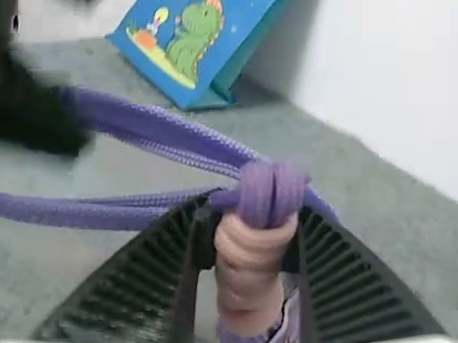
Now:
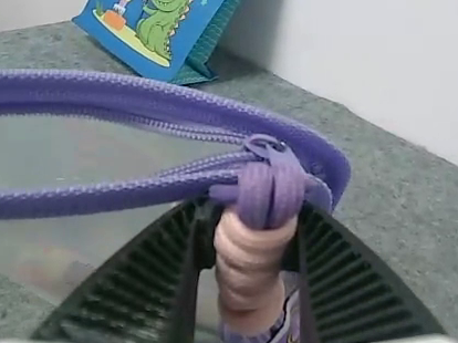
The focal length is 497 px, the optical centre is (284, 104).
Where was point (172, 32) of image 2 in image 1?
[200, 56]
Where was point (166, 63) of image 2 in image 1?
[192, 85]
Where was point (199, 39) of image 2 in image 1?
[225, 64]
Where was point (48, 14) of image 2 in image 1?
[80, 29]
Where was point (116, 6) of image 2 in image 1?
[149, 26]
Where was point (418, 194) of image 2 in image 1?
[427, 231]
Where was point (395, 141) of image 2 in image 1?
[407, 178]
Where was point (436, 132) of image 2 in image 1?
[448, 172]
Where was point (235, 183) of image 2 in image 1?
moved
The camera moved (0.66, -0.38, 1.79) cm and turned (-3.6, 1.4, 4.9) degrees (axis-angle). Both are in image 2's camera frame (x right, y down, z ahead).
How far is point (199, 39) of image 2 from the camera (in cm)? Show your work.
Match in image 1: (225, 64)
Lens distortion: small
Corrected for the turn = (225, 64) rotated by (3.6, -1.4, -4.9) degrees = (208, 38)
Shift in x = 208 - 199 = 9 px, too small to triangulate
Estimated depth ≈ 53.1 cm
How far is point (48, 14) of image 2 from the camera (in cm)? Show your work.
Match in image 1: (80, 29)
Lens distortion: small
Corrected for the turn = (80, 29) rotated by (3.6, -1.4, -4.9) degrees = (56, 14)
Shift in x = 56 - 48 = 8 px, too small to triangulate
Estimated depth ≈ 90.8 cm
